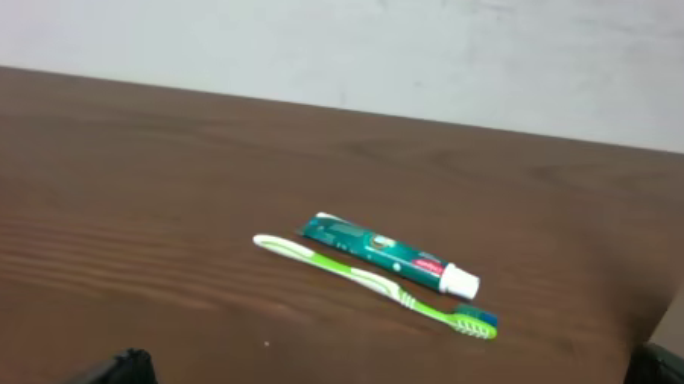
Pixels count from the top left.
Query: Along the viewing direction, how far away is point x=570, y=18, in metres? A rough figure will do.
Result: About 0.53 m.
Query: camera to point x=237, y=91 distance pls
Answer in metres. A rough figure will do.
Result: The depth is 0.63 m.
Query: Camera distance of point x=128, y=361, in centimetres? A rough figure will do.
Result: Around 9 cm.
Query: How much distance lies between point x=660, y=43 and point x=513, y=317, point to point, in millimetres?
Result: Straight line: 400 mm.
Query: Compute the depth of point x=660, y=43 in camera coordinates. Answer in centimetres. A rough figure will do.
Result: Close to 53 cm.
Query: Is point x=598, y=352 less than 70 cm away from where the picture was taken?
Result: yes
